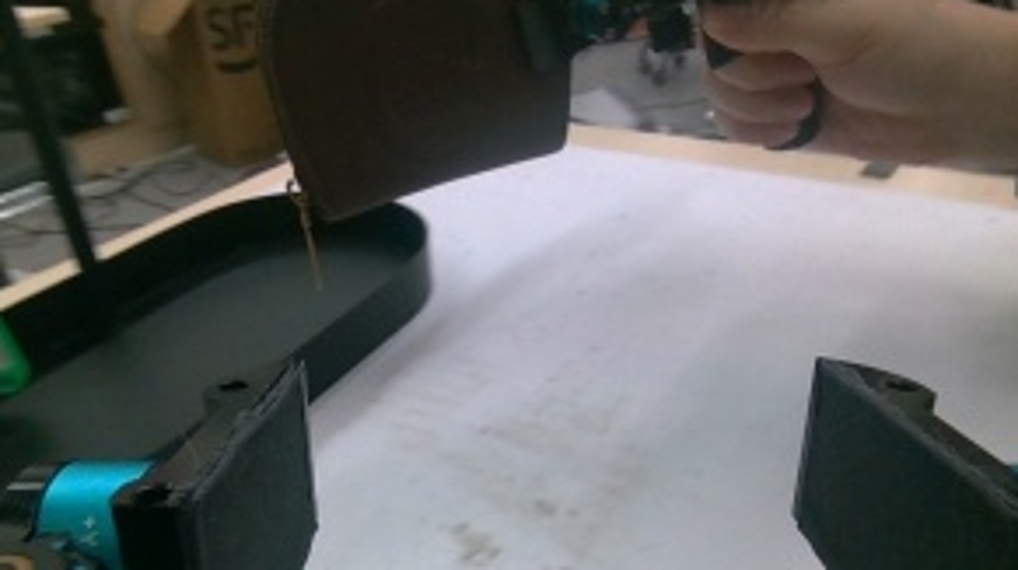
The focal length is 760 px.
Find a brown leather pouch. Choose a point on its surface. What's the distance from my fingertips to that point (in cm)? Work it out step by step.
Where the fingertips would meet: at (554, 452), depth: about 11.4 cm
Brown leather pouch: at (421, 103), depth: about 25.2 cm
Forward = object depth - fingertip depth = 25.2 - 11.4 = 13.8 cm
Right of the fingertips: about -3.2 cm
Down from the fingertips: about -10.7 cm
Distance = sqrt(forward^2 + right^2 + down^2) = sqrt(13.8^2 + (-3.2)^2 + (-10.7)^2) = 17.8 cm
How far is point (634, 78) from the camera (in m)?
3.203
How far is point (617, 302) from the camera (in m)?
0.401
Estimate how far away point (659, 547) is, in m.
0.261
